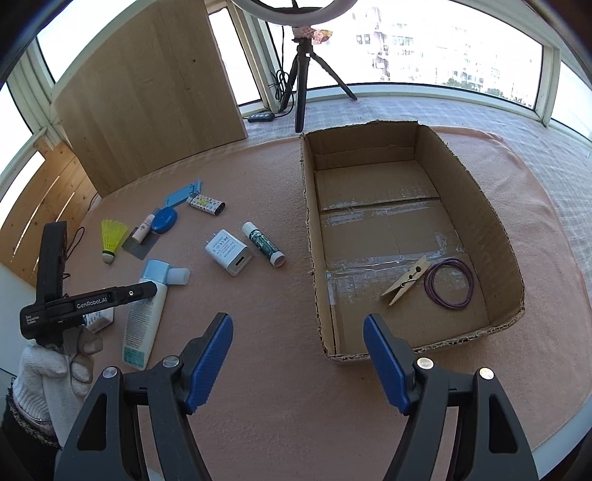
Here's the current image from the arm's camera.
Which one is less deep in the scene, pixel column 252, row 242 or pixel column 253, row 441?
pixel column 253, row 441
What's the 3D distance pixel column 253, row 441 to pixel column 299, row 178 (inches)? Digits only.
12.7
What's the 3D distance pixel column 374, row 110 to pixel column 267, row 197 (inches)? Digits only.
12.4
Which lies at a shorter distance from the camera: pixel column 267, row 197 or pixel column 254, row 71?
pixel column 267, row 197
